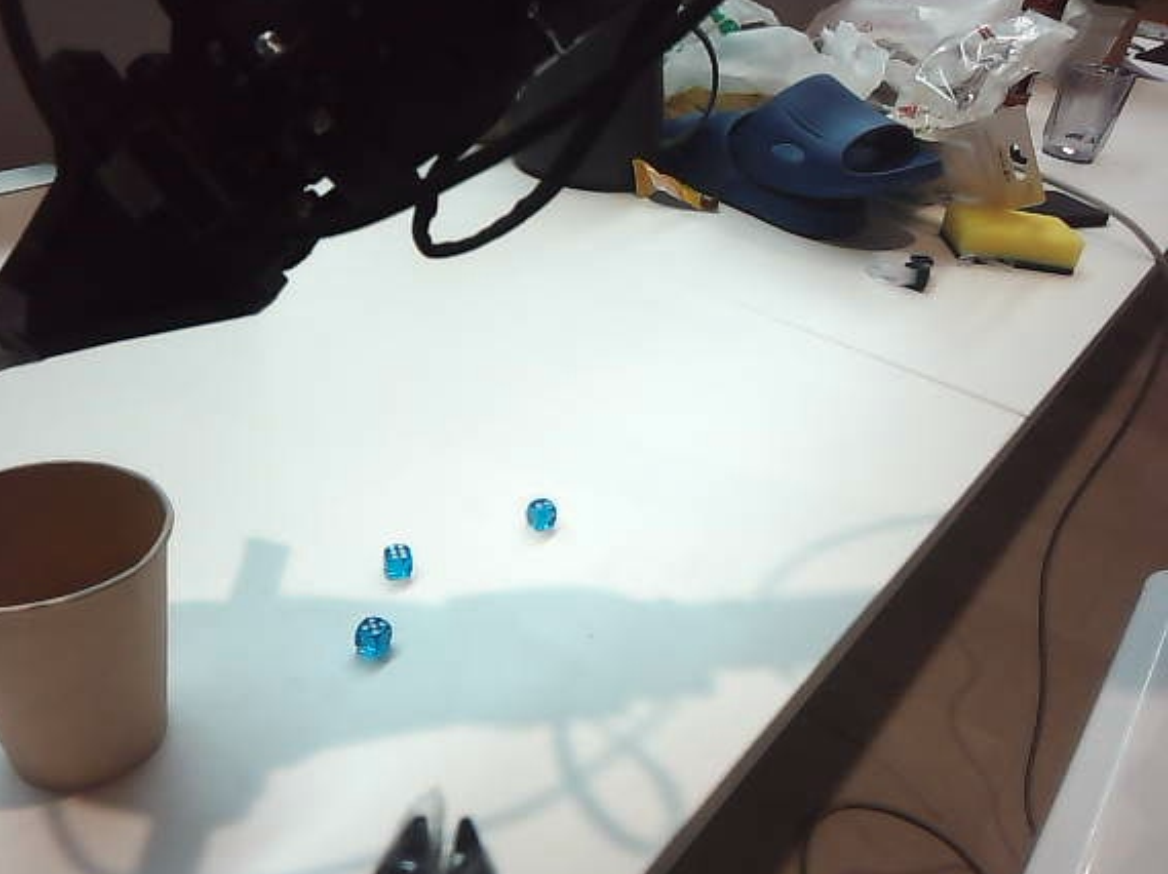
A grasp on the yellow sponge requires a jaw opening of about 5cm.
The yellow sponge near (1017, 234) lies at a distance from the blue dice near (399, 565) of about 70cm.
